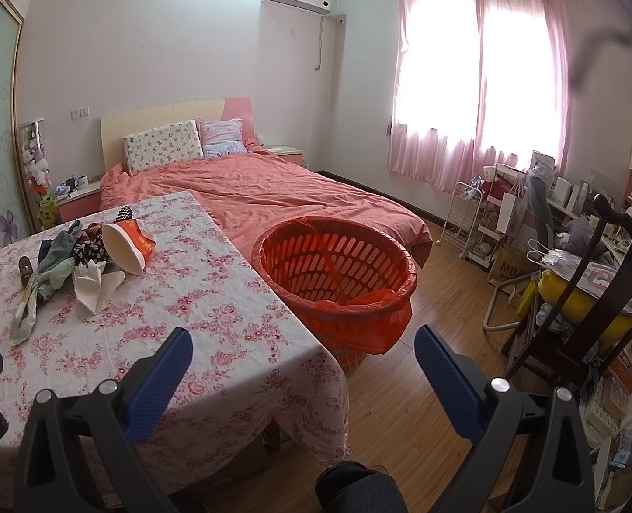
nearest pick (the spot at <187, 396>, the spot at <468, 120>) ... spot at <187, 396>
depth to the spot at <460, 51> (feet) ... 5.3
viewer distance to the spot at <377, 435> (feet) ... 2.6
depth to the spot at <334, 158> (feet) ... 10.7
the spot at <346, 28> depth from viewpoint (feet) ... 7.9
estimated depth of the spot at <296, 74> (feet) ... 8.4
